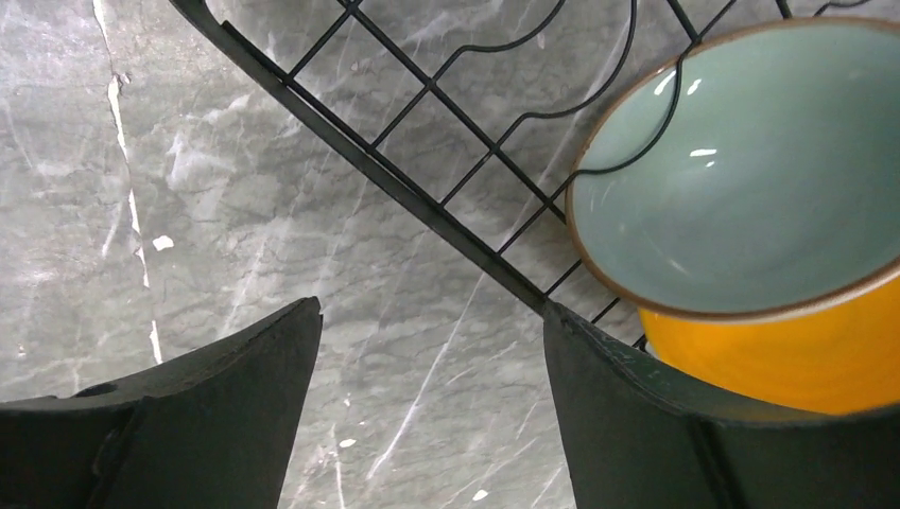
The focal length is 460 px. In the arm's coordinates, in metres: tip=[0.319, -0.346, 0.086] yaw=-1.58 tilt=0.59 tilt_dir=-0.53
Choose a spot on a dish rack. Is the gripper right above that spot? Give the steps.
Dish rack: at (242, 48)
Where the gripper would land: (388, 240)
Error right in the picture ≈ -0.050 m
Error up in the picture ≈ 0.081 m
Picture right, in the arm's axes = (cos(yaw), sin(yaw)) = (cos(-1.58), sin(-1.58)) = (-0.009, -1.000)
Picture up, in the arm's axes = (-sin(yaw), cos(yaw)) = (1.000, -0.009)
Move = error right * picture right + error up * picture up = -0.050 * (-0.009, -1.000) + 0.081 * (1.000, -0.009) = (0.081, 0.049) m
Goal = tip + move = (0.319, -0.346) + (0.081, 0.049) = (0.400, -0.297) m
Distance to move = sqrt(0.081^2 + 0.049^2) = 0.095 m
Lined up (within 0.02 m)? 0.095 >= 0.02, so no
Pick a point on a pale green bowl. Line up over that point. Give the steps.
Pale green bowl: at (739, 230)
Where the gripper would land: (388, 240)
Error right in the picture ≈ 0.119 m
Error up in the picture ≈ 0.018 m
Picture right, in the arm's axes = (cos(yaw), sin(yaw)) = (cos(-1.58), sin(-1.58)) = (-0.009, -1.000)
Picture up, in the arm's axes = (-sin(yaw), cos(yaw)) = (1.000, -0.009)
Move = error right * picture right + error up * picture up = 0.119 * (-0.009, -1.000) + 0.018 * (1.000, -0.009) = (0.017, -0.119) m
Goal = tip + move = (0.319, -0.346) + (0.017, -0.119) = (0.336, -0.465) m
Distance to move = sqrt(0.017^2 + (-0.119)^2) = 0.120 m
Lined up before moving (within 0.02 m)? 0.120 >= 0.02, so no
